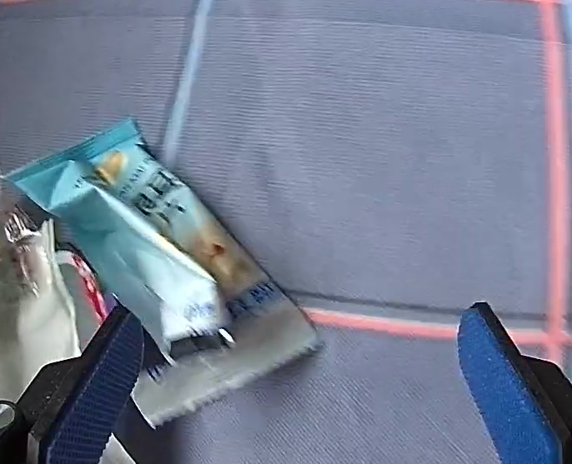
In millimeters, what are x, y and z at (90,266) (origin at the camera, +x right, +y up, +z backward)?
(-73, -14, -182)

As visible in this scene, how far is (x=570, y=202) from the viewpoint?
0.583ft

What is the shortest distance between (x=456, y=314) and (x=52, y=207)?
15.7 cm

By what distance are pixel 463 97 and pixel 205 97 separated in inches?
4.41

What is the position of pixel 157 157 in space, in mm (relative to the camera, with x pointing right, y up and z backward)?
(-57, 32, -220)

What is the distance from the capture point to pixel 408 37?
208mm

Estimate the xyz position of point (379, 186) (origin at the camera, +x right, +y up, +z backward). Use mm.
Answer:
(36, 18, -196)

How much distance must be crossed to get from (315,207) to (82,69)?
0.476 ft

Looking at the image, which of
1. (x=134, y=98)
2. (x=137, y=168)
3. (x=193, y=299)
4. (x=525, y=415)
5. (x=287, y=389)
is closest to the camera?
(x=525, y=415)

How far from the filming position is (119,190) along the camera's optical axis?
0.678 ft

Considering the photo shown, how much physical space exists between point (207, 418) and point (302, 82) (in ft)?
0.472

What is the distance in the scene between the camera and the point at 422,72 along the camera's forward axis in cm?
20.3

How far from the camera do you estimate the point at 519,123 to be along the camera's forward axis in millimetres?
189

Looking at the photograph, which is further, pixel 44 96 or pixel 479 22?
pixel 44 96

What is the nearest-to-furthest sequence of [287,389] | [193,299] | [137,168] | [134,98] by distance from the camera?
[193,299] → [287,389] → [137,168] → [134,98]

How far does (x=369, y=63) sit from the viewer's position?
20.9cm

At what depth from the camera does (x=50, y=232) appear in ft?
0.641

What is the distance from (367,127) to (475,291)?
7.8 cm

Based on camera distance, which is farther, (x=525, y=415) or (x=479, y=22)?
(x=479, y=22)

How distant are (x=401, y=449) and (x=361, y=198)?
0.096 m

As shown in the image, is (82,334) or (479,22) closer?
(82,334)

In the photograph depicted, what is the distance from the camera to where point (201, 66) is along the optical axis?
0.742ft

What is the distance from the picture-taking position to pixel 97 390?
0.312 ft
